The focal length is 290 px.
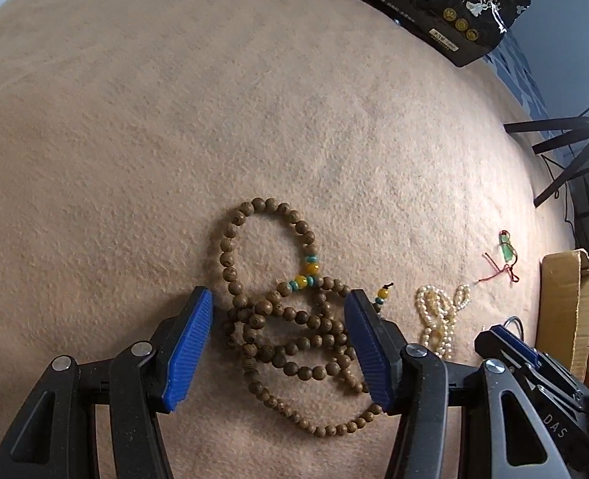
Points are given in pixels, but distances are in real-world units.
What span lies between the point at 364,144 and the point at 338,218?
5.6 centimetres

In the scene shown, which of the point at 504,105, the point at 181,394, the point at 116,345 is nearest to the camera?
the point at 181,394

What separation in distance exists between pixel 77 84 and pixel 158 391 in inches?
6.16

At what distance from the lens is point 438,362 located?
0.070 metres

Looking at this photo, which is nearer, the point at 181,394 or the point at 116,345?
the point at 181,394

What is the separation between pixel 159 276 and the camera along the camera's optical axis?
0.375 feet

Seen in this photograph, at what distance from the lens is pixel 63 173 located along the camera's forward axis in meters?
0.100

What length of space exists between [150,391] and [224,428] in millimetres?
72

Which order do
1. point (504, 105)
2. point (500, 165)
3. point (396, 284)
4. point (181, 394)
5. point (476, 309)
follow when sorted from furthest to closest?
point (504, 105)
point (500, 165)
point (476, 309)
point (396, 284)
point (181, 394)

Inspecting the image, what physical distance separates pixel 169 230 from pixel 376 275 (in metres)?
0.112

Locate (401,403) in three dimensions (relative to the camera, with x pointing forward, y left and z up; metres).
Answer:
(0.065, -0.030, -0.045)

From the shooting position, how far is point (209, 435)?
109 millimetres

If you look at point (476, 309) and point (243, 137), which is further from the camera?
point (476, 309)

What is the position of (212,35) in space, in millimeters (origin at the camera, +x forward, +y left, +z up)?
(143, 51, 130)

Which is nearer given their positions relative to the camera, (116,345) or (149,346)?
(149,346)

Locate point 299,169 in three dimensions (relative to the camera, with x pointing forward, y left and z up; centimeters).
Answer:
(15.0, -0.3, 3.7)

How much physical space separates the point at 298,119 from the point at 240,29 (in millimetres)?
80

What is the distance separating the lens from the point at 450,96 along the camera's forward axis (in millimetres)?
240

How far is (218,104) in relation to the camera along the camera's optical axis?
13.8cm

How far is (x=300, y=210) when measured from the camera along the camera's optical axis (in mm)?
147

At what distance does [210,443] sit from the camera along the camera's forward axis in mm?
109

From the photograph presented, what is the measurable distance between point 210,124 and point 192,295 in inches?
3.39

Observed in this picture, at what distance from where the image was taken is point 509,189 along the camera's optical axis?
0.844ft
